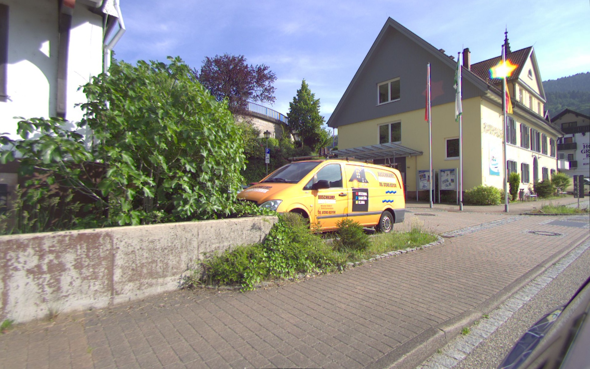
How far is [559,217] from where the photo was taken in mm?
12213

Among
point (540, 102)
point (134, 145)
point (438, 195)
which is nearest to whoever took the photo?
point (134, 145)

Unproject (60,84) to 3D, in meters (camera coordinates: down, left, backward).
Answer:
(-1.64, 4.09, -5.41)

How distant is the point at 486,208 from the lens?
52.1ft

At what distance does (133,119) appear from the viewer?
15.6 ft

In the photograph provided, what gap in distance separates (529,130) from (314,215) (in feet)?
92.4

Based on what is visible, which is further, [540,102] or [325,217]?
[540,102]

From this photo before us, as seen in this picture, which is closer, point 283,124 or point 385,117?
point 385,117

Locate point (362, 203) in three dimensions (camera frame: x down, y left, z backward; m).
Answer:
(0.53, -1.74, -7.43)

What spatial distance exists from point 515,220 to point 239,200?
10.7 m

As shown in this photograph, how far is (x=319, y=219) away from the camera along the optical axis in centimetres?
659

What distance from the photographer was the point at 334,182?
747cm

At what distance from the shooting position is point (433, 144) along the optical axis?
849 inches

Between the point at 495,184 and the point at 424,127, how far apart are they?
19.3ft

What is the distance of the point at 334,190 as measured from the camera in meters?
6.93

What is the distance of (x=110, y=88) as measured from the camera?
14.9 feet

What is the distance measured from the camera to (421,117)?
22.3 meters

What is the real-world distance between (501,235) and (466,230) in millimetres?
949

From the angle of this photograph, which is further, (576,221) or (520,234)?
(576,221)

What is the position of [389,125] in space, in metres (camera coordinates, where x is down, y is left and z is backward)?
(-4.27, -7.85, -24.34)

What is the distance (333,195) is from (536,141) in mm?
30388

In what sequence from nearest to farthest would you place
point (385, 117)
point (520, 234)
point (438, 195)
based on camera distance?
point (520, 234) → point (438, 195) → point (385, 117)

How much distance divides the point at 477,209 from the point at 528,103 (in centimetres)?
1795
